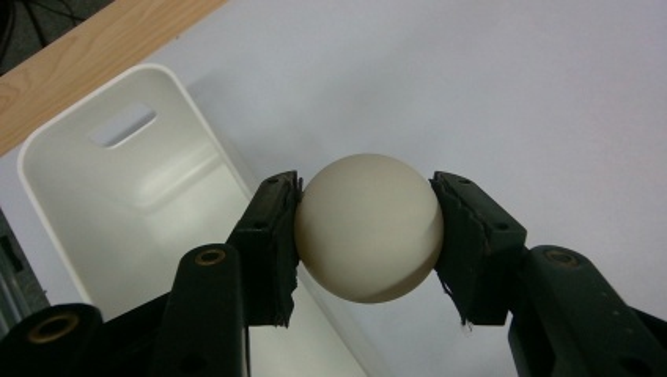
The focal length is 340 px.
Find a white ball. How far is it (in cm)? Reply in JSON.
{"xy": [368, 230], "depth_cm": 8.7}
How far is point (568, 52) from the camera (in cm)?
27.0
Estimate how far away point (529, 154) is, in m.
0.255
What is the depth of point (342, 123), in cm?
27.2
